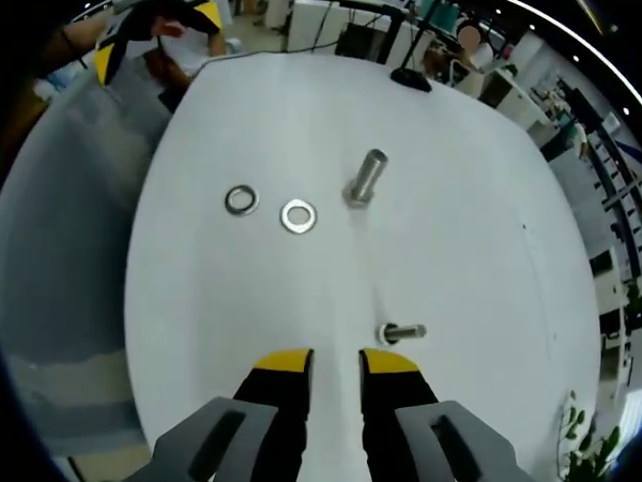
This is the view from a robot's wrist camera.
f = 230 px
1. Which one is closer up, the large bolt seen at <364, 179> or the small bolt seen at <400, 332>?
the small bolt
2. How far is point <340, 62> from where the picture was taken? Report lengths in centimeters.
about 40.3 centimetres
3. I want to know how far the small bolt seen at <400, 332> is from the large bolt seen at <364, 179>. Report lengths in centimeters.
about 13.7 centimetres
4. Is point <310, 240> located more distant from the camera compared to point <299, 130>?
no
5. how far is it point <310, 240> to point <340, 62>
Report lengths in centimeters.
about 45.7 centimetres
